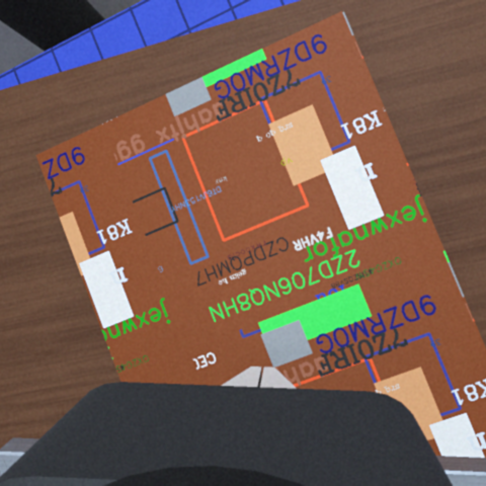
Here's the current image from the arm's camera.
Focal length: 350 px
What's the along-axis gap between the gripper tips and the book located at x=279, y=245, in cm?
Estimated 1.5 cm.
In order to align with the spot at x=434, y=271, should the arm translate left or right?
That's right.
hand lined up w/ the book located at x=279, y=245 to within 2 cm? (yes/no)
no
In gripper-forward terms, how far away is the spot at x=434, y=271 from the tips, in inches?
0.3 in from the fingertips.
